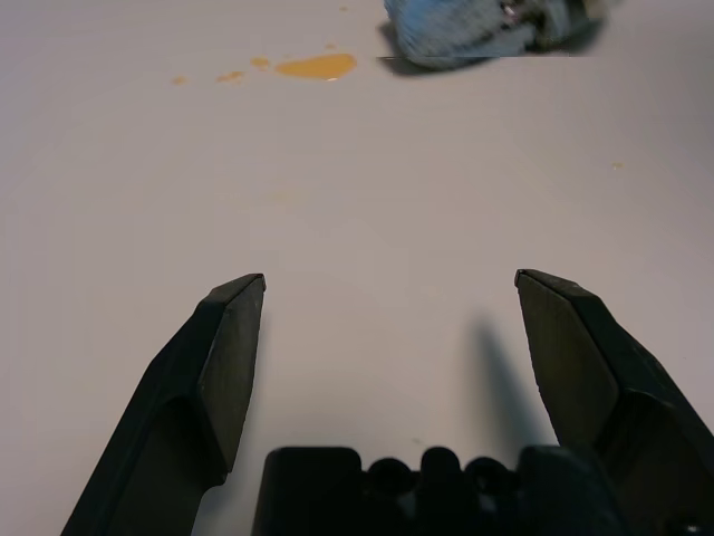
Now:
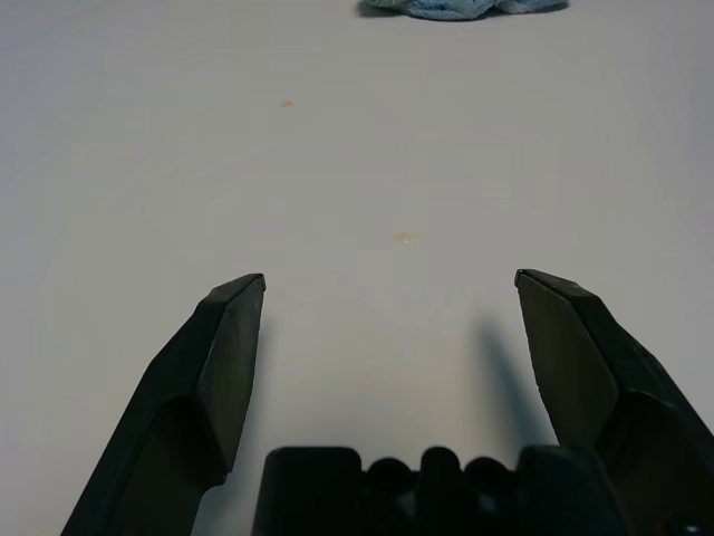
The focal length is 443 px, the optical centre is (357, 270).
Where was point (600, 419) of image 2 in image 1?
on the gripper
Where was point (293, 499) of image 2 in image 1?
on the gripper
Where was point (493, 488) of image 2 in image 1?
on the gripper
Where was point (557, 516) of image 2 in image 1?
on the gripper
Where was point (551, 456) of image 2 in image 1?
on the gripper
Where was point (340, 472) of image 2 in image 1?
on the gripper
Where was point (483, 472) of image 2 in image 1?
on the gripper
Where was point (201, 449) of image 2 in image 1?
on the gripper
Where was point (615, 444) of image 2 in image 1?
on the gripper
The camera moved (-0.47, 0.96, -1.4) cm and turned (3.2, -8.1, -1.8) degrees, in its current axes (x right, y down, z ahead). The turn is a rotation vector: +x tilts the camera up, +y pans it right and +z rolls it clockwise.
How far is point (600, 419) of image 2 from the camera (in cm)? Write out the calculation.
In image 1: it moves with the camera, so can't triangulate
Estimated depth: about 8.3 cm
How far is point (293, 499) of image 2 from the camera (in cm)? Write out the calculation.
In image 1: it moves with the camera, so can't triangulate
Estimated depth: about 6.2 cm
